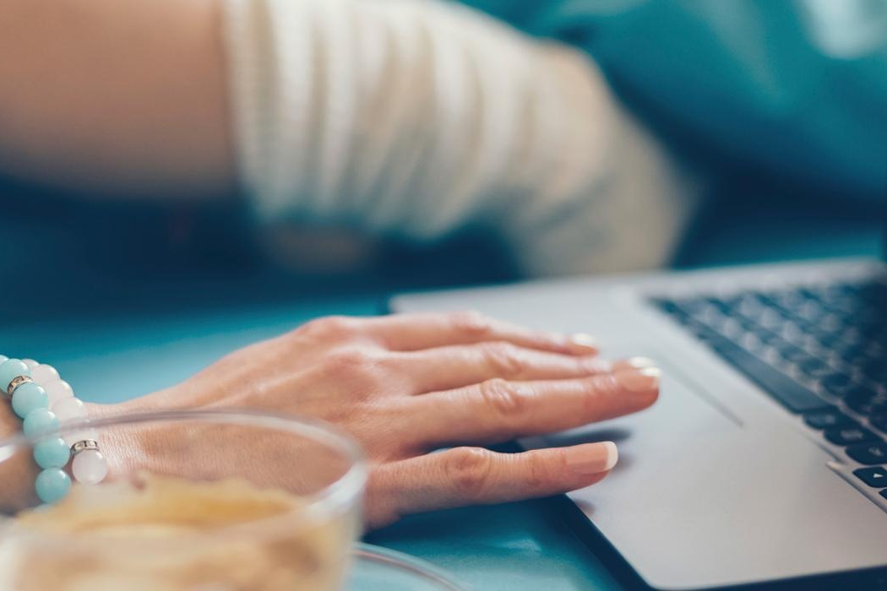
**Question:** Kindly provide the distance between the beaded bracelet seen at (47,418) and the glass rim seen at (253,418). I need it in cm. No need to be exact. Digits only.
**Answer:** 13

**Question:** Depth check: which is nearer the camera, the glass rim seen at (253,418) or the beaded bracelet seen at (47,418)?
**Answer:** glass rim

